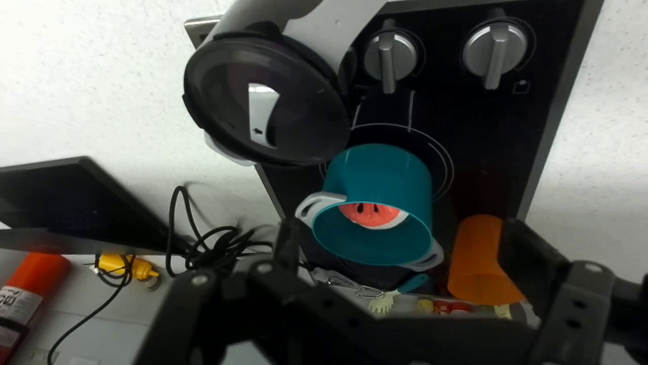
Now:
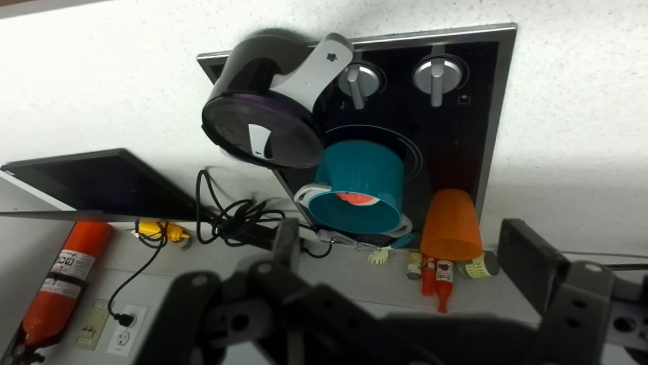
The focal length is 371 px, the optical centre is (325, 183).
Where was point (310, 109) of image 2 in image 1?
[335, 68]
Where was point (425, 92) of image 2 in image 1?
[475, 73]
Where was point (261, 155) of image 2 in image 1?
[262, 136]
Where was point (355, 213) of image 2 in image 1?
[368, 241]
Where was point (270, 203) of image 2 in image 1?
[258, 232]
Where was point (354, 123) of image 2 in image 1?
[377, 122]
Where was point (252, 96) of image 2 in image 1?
[258, 39]
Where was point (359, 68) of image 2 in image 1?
[394, 36]
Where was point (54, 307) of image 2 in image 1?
out of view
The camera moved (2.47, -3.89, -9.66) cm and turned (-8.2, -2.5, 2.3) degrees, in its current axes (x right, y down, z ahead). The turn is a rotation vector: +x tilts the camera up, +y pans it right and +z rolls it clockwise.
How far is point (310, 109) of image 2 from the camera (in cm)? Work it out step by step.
Same point in image 1: (335, 68)
Lens distortion: small
Without the rotation = (335, 68) rotated by (8.2, 2.5, -2.3) degrees = (346, 6)
Disparity in y = 6 - 109 = -103 px
Pixels from centre = 6 - 183 = -177 px
Depth = (focal length · move down - pixels from centre · move ahead) / disparity = (371 · (-3.89) - (-177) · (-9.66)) / (-103) = (-1443.19 - 1709.82) / (-103) = -3153.01 / (-103) = 30.6 cm
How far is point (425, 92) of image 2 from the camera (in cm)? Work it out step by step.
Same point in image 1: (475, 73)
Lens distortion: small
Without the rotation = (475, 73) rotated by (8.2, 2.5, -2.3) degrees = (497, 2)
Disparity in y = 2 - 92 = -90 px
Pixels from centre = 2 - 183 = -181 px
Depth = (focal length · move down - pixels from centre · move ahead) / disparity = (371 · (-3.89) - (-181) · (-9.66)) / (-90) = (-1443.19 - 1748.46) / (-90) = -3191.65 / (-90) = 35.5 cm
